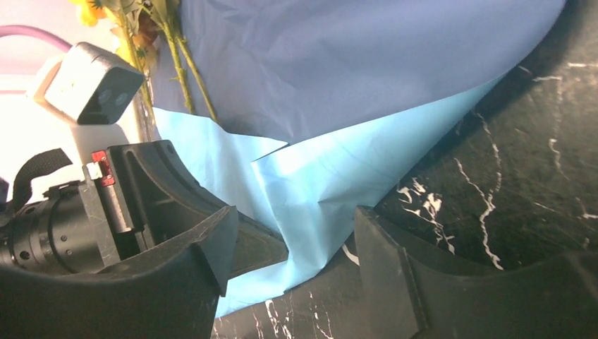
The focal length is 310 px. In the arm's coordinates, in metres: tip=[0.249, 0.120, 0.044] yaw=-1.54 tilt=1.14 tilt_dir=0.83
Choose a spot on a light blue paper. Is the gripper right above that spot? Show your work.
Light blue paper: pixel (300, 188)
Where the gripper would land: (319, 201)
Gap right in the image ≈ -0.018 m
Gap up in the image ≈ 0.004 m
Image right, in the arm's axes = (cos(yaw), sin(yaw)) = (cos(-1.54), sin(-1.54)) = (0.031, -1.000)
Image up, in the arm's axes = (-sin(yaw), cos(yaw)) = (1.000, 0.031)
Move = gap right · image right + gap up · image up = -0.018 · (0.031, -1.000) + 0.004 · (1.000, 0.031) = (0.003, 0.018) m
Goal = tip + move = (0.249, 0.120) + (0.003, 0.018) = (0.252, 0.138) m
Distance to move = √(0.003² + 0.018²) = 0.018 m
Lined up (within 0.02 m)? 0.018 < 0.02, so yes
